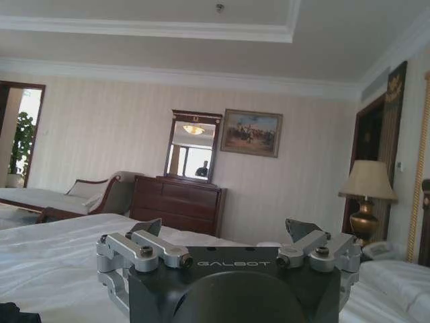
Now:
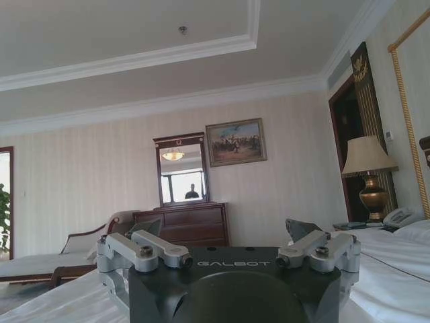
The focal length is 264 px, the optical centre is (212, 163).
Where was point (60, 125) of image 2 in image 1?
[90, 75]
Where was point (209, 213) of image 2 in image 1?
[206, 195]
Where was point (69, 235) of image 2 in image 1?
[77, 180]
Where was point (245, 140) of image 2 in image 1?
[260, 133]
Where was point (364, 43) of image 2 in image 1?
[405, 63]
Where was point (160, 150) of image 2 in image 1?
[177, 122]
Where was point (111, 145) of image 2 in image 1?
[132, 106]
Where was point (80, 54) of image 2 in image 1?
[117, 11]
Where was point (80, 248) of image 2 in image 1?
[83, 194]
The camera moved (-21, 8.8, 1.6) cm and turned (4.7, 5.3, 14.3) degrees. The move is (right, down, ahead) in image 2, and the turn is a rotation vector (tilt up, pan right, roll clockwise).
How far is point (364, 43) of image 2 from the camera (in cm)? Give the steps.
Match in image 1: (405, 63)
Lens distortion: small
With the camera's turn undone = (405, 63) rotated by (-4.7, -5.3, -14.3) degrees = (340, 54)
Parallax in x = 340 - 364 = -24 px
Pixels from centre = 340 - 212 = 128 px
Depth = (focal length · move right - pixels from centre · move ahead) / parallax = (264 · (-21) - 128 · 1.6) / (-24) = (-5544 - 204.8) / (-24) = -5748.8 / (-24) = 239.5 cm
